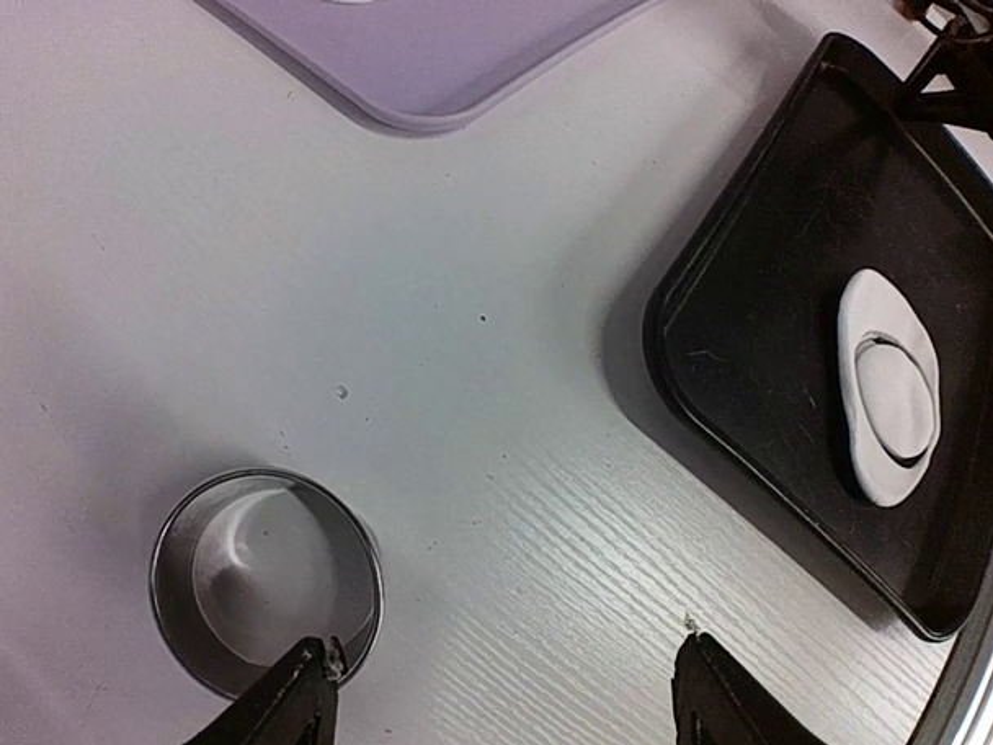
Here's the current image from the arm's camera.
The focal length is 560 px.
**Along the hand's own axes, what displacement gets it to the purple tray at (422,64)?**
Left: 0.041 m, up: 0.125 m, forward: 0.215 m.

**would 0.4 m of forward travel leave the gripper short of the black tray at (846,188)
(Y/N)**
N.

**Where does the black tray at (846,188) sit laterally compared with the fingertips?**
Right: 0.205 m.

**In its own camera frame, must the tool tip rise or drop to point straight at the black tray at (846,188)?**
Up.

